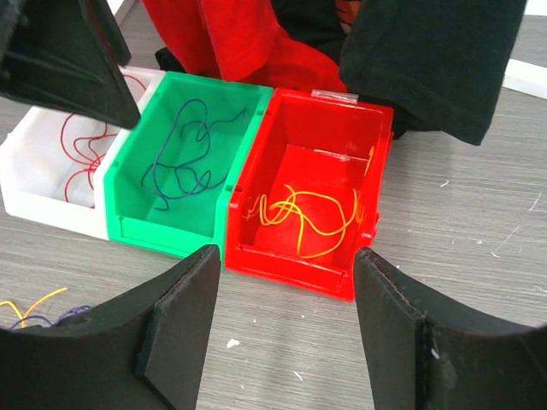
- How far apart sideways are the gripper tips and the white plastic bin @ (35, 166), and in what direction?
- Left: 26.7 cm.
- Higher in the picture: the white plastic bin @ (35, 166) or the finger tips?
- The white plastic bin @ (35, 166).
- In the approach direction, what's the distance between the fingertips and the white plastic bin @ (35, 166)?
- 20.2 cm.
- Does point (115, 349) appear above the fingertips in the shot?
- No.
